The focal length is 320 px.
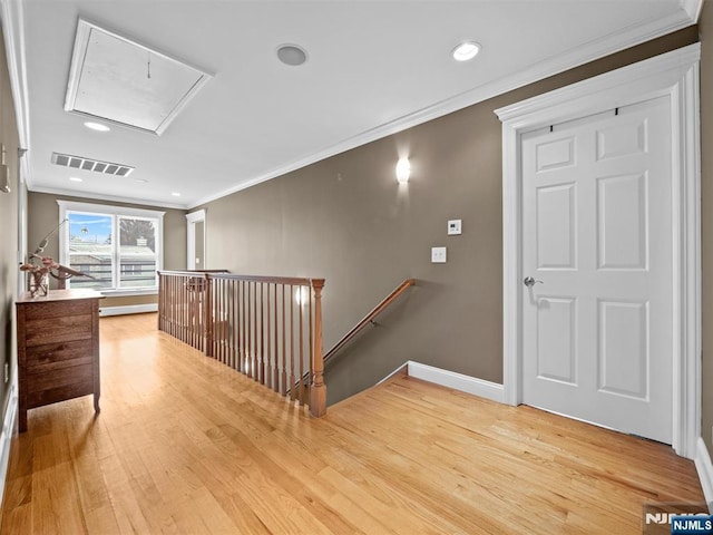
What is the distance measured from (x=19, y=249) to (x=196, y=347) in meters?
2.15

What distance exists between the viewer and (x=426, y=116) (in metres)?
2.85

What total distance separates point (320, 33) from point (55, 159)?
428cm

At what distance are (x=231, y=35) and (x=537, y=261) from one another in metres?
2.47

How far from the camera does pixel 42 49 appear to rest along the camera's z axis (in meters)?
1.99

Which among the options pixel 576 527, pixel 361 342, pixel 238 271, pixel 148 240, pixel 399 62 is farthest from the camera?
pixel 148 240

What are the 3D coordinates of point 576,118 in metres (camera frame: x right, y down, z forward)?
(1.47, -1.00, 2.16)

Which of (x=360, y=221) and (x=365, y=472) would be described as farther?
(x=360, y=221)

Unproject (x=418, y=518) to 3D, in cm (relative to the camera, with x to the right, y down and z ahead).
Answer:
(26, 104, 134)

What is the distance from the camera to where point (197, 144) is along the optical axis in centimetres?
363

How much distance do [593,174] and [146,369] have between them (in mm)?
4047

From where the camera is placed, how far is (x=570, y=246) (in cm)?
218

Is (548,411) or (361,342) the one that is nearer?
(548,411)

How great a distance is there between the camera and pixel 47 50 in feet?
6.58

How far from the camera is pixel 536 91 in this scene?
2.26 m

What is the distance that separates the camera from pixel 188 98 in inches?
102

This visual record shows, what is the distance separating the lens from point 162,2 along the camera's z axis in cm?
166

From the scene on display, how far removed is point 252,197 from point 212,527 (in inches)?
185

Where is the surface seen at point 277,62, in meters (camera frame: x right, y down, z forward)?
(-0.53, -1.38, 2.17)

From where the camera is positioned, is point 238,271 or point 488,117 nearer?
point 488,117

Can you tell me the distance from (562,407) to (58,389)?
341 centimetres

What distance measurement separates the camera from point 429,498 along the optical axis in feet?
4.75

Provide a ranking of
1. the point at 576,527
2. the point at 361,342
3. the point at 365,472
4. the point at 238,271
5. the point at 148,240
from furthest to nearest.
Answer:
the point at 148,240
the point at 238,271
the point at 361,342
the point at 365,472
the point at 576,527
